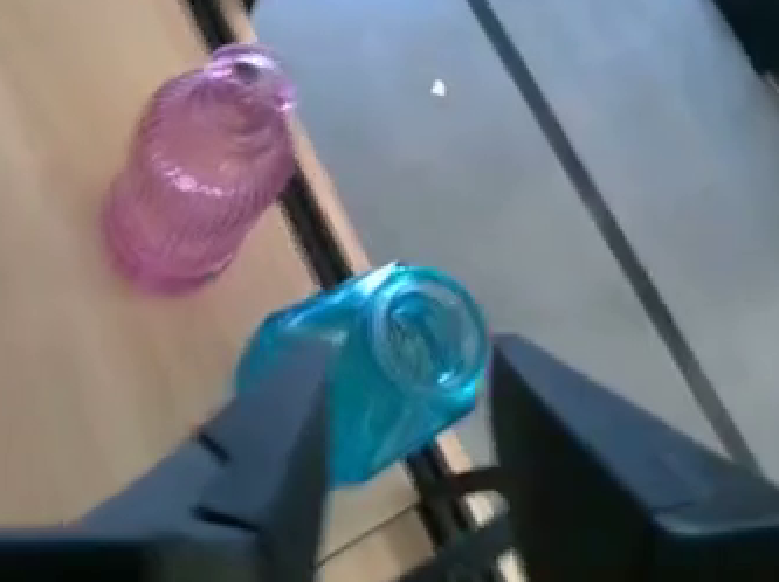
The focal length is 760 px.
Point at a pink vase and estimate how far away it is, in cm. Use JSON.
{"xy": [209, 169], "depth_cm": 27.8}
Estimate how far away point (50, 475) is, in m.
0.299
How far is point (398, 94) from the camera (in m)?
1.800
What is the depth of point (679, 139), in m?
2.207
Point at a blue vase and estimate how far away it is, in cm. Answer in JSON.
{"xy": [401, 323], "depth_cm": 24.8}
